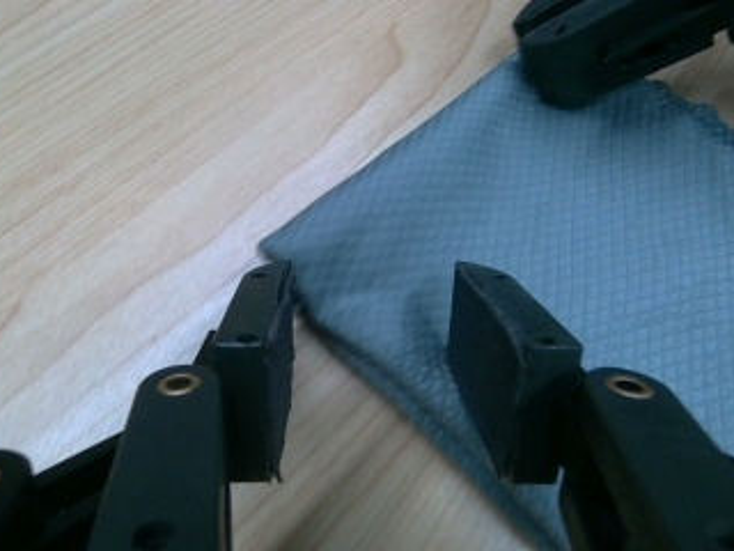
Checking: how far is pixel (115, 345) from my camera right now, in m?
About 0.105 metres.

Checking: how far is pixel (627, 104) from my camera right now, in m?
About 0.148 metres.

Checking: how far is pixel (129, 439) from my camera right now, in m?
About 0.055 metres.

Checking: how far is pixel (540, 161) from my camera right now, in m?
About 0.137 metres.

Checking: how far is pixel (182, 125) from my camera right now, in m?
About 0.134 metres.

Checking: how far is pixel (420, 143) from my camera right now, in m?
About 0.130 metres.

